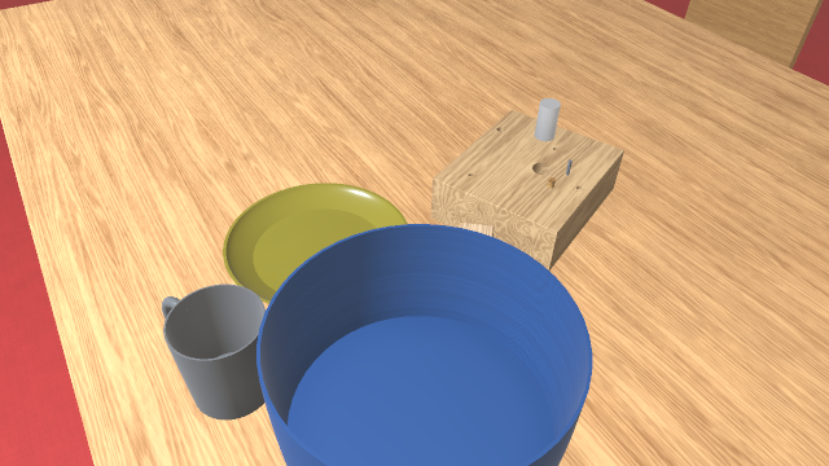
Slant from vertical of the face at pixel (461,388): 90°
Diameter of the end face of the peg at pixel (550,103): 2.6 cm
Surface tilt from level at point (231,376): 87°
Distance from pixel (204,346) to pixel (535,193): 39.6 cm
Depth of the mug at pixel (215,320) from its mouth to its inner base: 9.0 cm
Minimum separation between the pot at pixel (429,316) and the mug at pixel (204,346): 1.1 cm
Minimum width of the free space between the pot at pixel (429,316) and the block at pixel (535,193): 11.6 cm
